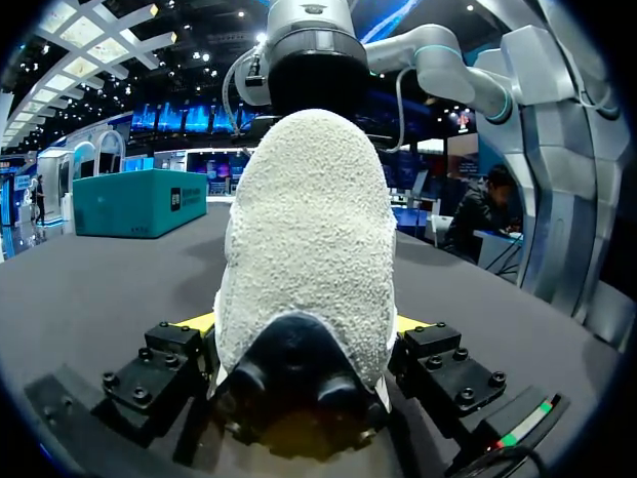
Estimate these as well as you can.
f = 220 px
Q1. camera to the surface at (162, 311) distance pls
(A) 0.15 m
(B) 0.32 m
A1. (A) 0.15 m

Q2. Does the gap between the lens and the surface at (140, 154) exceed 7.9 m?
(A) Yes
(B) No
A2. (B) No

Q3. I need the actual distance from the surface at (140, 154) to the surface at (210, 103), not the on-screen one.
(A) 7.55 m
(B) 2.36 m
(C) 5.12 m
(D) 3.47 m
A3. (B) 2.36 m

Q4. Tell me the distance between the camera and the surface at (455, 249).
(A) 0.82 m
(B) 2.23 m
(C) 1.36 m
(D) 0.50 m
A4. (C) 1.36 m

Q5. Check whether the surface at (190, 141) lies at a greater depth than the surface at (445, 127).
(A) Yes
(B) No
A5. (A) Yes

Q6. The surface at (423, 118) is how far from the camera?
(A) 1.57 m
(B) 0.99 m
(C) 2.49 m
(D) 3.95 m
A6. (D) 3.95 m

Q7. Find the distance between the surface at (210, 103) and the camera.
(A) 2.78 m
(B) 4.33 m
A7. (B) 4.33 m

